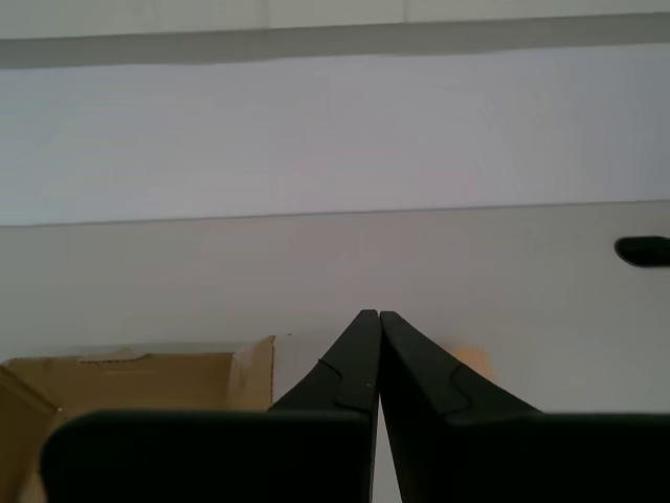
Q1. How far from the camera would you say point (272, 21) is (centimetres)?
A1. Looks like 40.1 cm.

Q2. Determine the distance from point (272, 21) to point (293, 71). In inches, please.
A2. Around 3.2 in.

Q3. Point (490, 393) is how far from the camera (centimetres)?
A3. Around 6.3 cm.

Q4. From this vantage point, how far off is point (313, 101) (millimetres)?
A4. I'd estimate 508 mm.

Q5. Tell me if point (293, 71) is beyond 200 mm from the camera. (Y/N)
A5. Y

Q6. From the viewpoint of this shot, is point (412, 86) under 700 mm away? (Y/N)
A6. Y

